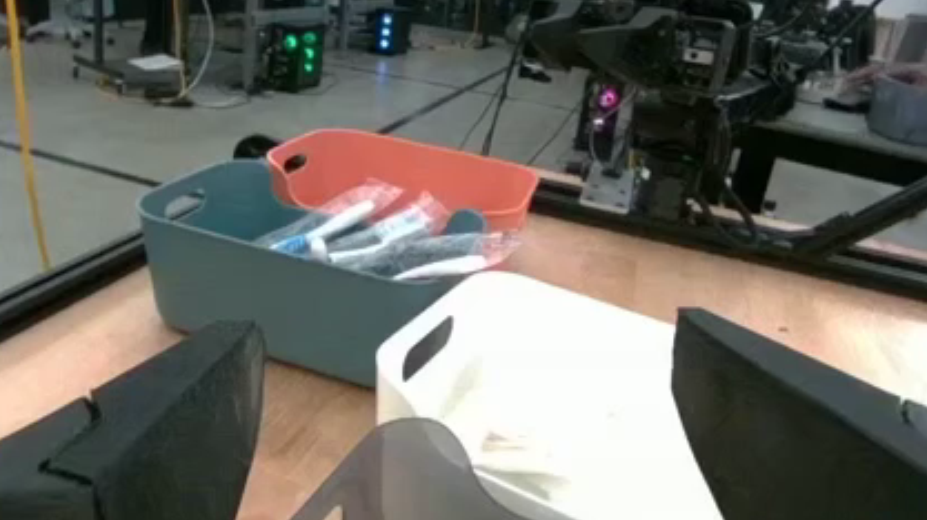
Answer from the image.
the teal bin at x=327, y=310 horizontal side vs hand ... Left.
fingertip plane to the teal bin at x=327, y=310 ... 252 mm.
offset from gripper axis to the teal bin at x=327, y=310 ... 50 mm left / 130 mm down.
